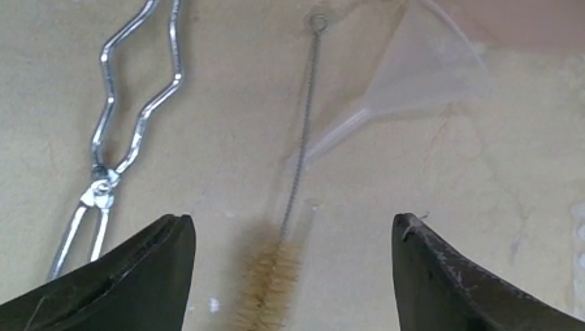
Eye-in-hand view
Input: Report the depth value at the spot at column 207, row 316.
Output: About 10.8 in
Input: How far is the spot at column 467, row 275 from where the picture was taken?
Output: About 3.9 in
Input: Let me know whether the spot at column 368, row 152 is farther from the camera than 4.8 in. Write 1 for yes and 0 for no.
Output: 1
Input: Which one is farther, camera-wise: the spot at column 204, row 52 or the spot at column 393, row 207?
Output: The spot at column 393, row 207
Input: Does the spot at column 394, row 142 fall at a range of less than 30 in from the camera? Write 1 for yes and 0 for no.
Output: 1
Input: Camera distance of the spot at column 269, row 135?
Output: About 10.8 in
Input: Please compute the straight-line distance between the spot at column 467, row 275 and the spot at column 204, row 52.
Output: About 7.4 in
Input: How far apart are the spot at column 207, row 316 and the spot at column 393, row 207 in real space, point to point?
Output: About 4.4 in
